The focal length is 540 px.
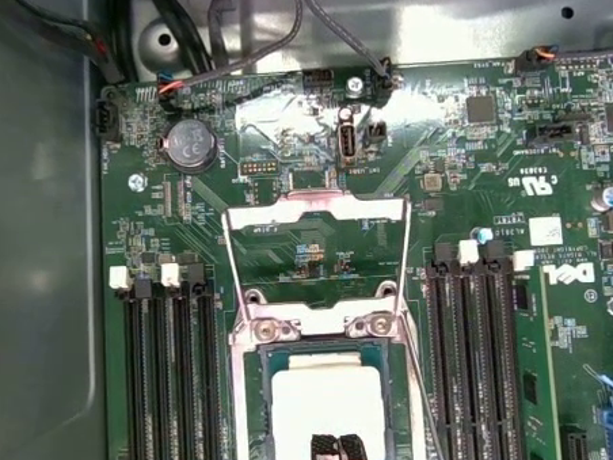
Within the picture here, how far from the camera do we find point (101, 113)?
0.725 ft

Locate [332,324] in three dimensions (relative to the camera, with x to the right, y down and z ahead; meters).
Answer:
(0.010, 0.038, 0.214)

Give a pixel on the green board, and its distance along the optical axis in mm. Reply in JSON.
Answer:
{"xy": [503, 156], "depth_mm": 225}

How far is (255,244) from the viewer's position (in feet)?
0.733

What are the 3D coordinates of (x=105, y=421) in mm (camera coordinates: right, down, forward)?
(-83, 79, 219)

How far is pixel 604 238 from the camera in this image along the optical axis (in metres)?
0.222

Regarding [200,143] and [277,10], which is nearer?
[200,143]

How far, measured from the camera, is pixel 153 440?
0.214 m

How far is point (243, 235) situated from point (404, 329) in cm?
7.6

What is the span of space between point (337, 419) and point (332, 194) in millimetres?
88

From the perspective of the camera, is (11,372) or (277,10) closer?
(11,372)

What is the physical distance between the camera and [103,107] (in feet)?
0.727

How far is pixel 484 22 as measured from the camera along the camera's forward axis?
0.244m

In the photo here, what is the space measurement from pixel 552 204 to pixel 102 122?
0.622 ft

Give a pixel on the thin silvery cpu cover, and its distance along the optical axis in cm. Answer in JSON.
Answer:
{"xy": [327, 326], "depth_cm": 21.4}

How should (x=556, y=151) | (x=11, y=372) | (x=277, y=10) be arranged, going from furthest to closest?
(x=277, y=10) → (x=556, y=151) → (x=11, y=372)

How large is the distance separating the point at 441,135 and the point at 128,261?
0.142 m

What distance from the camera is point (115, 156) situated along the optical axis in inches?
8.96

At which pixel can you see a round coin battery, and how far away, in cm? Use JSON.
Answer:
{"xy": [189, 144], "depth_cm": 22.1}

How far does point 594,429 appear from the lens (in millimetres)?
215
